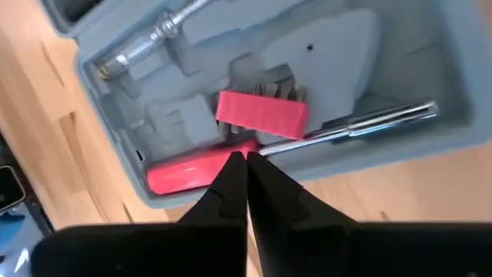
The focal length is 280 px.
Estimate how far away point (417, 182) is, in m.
0.142
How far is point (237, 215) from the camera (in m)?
0.062
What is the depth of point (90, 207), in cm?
28.5
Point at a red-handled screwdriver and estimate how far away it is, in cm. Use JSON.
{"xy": [198, 170], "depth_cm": 19.0}
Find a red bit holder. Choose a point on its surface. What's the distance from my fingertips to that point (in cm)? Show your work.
Where the fingertips would meet: at (250, 171), depth ≈ 10.9 cm
Red bit holder: at (262, 113), depth ≈ 15.0 cm
Ahead = object depth - fingertip depth = 15.0 - 10.9 = 4.1 cm
Right of the fingertips ≈ 1.1 cm
Down from the fingertips ≈ -2.4 cm
Distance = √(ahead² + right² + down²) = √(4.1² + 1.1² + (-2.4)²) = 4.9 cm
